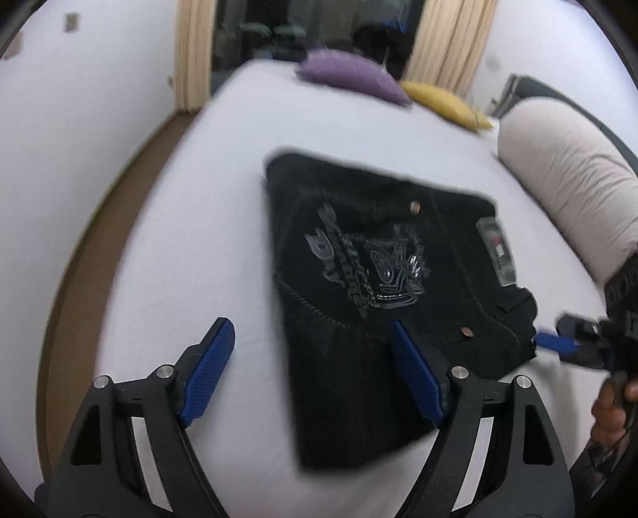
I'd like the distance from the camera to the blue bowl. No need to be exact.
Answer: Not in this picture.
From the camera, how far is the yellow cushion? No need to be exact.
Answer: About 89 cm.
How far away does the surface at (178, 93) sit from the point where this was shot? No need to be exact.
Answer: About 166 cm.
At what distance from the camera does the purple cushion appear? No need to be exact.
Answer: About 69 cm.
